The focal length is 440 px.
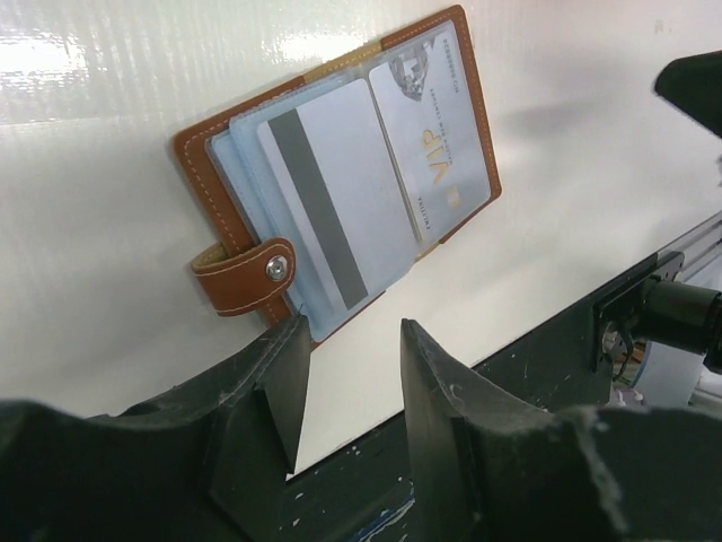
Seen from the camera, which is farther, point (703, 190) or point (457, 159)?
point (703, 190)

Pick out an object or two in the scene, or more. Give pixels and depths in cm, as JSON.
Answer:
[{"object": "brown leather card holder", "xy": [243, 277], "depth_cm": 15.5}, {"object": "pale VIP card", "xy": [434, 125], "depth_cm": 21.3}]

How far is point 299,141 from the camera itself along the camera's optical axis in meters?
0.17

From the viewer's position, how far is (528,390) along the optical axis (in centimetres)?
34.1

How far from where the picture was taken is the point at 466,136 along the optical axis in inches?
9.02

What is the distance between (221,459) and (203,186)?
0.361 ft

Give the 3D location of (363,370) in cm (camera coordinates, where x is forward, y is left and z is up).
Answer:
(22.9, 0.1, -4.9)

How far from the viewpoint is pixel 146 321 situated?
0.16 meters

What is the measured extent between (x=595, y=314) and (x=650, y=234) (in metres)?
0.12

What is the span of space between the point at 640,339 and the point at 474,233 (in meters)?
0.29

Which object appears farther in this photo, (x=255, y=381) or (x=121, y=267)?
(x=121, y=267)

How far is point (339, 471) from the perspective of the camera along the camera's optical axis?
233 millimetres

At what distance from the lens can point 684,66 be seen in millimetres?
176

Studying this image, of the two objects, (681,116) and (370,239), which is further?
(681,116)

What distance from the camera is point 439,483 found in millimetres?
66

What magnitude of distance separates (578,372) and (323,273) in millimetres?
305

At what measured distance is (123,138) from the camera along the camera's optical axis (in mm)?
139

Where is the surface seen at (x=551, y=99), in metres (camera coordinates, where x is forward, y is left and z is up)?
(0.282, -0.119, 0.113)
